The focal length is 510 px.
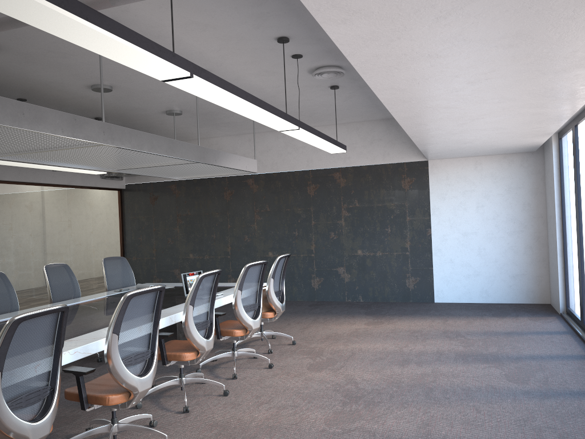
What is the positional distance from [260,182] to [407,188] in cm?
288

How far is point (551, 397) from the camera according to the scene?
4.23 m

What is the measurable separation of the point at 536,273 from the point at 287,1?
6590 mm

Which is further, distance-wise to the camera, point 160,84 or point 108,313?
point 160,84

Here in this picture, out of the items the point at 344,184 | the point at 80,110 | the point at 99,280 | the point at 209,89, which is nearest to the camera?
the point at 209,89

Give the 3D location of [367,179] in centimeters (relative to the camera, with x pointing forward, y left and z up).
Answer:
(942, -139, 75)

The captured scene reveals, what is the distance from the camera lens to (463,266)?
8.88m

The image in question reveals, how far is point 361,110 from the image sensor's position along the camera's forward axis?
8.43 metres

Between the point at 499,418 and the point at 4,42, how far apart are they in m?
5.37

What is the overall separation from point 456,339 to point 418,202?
3.34 metres

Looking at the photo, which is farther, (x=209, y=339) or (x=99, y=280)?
(x=99, y=280)

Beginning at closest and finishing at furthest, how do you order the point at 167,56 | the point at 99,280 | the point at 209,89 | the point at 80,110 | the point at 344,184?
the point at 167,56 < the point at 209,89 < the point at 80,110 < the point at 344,184 < the point at 99,280

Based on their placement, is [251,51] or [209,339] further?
[251,51]

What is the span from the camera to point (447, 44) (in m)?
2.91

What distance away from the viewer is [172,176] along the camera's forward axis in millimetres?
7585

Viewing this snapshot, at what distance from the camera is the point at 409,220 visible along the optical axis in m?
9.17

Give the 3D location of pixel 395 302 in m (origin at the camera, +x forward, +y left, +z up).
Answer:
(9.22, -1.87, -1.51)

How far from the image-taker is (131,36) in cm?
248

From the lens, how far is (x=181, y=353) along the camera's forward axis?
4390mm

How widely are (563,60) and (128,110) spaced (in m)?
6.13

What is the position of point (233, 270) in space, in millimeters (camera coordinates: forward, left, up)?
(10348, 1196, -1044)

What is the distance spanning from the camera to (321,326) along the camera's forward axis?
293 inches

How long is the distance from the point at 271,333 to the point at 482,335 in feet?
8.80
